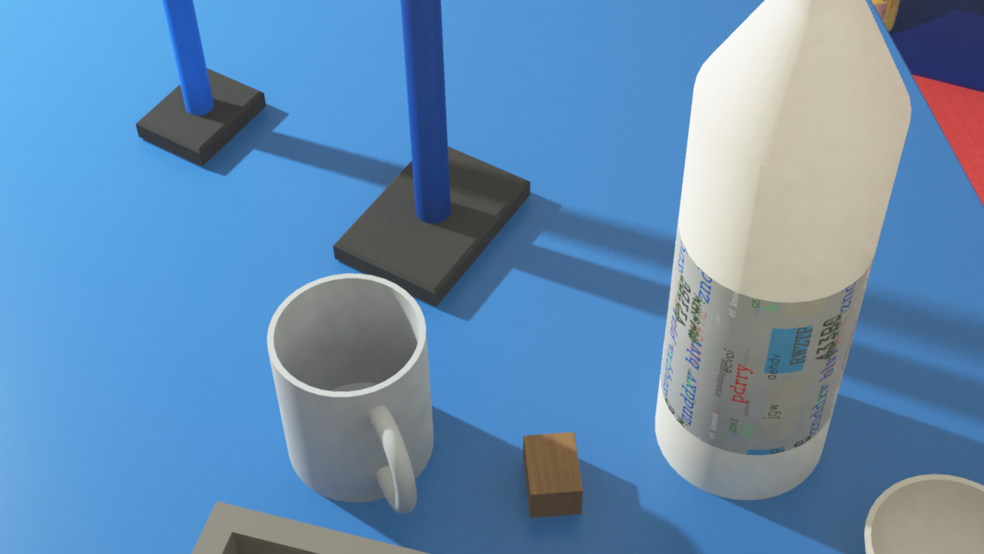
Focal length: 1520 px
If you measured from the camera, would the mug at (349,356) or the surface at (713,272) be closer?
Going with the surface at (713,272).
Which is farther from the spot the photo was taken from, the surface at (892,162) or the surface at (196,34)?
The surface at (196,34) is farther.
How far away from the viewer does the block at (552,474) sit? A rough figure will do.
Depth: 75 cm.
how far between the block at (552,474) and the surface at (713,272)
A rough figure will do.
Best guess: 15 cm.
What's the distance between the surface at (892,162) and the mug at (349,356)? A rough figure will do.
Roughly 31 cm in a straight line.
I want to know how far the surface at (242,432) is from the camera. A rough figure will do.
Around 80 cm.
